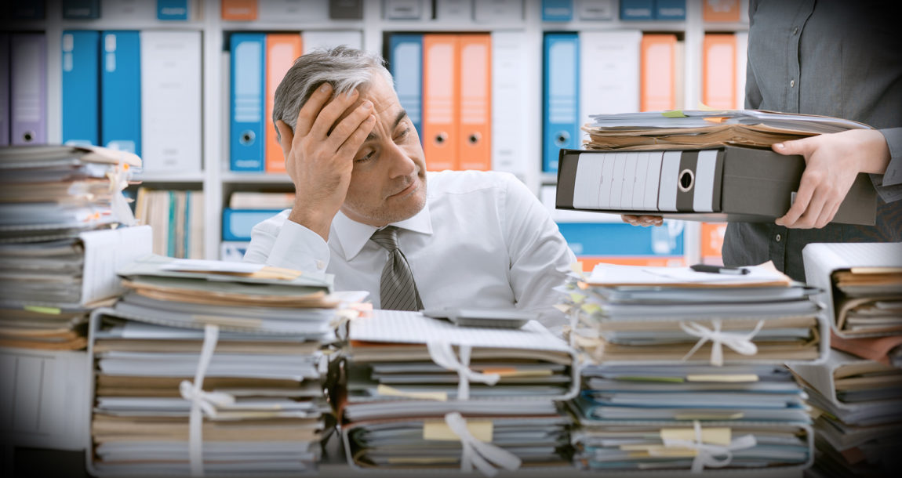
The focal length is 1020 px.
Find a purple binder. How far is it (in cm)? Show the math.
Location: (28, 88)
Opposite edges: (28, 34), (28, 143)
Span in pixels = 143 - 34 = 109 px
Real span ≈ 27.3 cm
Depth = focal length * real span / span in pixels = 1020 * 27.3 / 109 = 255.5 cm
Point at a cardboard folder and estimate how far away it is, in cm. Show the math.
Location: (696, 184)
Opposite edges: (558, 176), (875, 195)
Span in pixels = sqrt((875 - 558)^2 + (195 - 176)^2) = 318 px
Real span ≈ 37.4 cm
Depth = focal length * real span / span in pixels = 1020 * 37.4 / 318 = 120.0 cm
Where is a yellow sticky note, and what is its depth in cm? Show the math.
Location: (722, 378)
Opposite edges: (685, 377), (757, 378)
Span in pixels = sqrt((757 - 685)^2 + (378 - 377)^2) = 72 px
Real span ≈ 7.3 cm
Depth = focal length * real span / span in pixels = 1020 * 7.3 / 72 = 103.4 cm
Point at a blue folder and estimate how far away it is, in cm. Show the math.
Location: (560, 97)
Opposite edges: (554, 172), (564, 34)
Span in pixels = sqrt((564 - 554)^2 + (172 - 34)^2) = 138 px
Real span ≈ 34.1 cm
Depth = focal length * real span / span in pixels = 1020 * 34.1 / 138 = 252.0 cm
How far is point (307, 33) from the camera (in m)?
2.521
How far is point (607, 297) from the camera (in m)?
1.051
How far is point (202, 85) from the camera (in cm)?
258.8
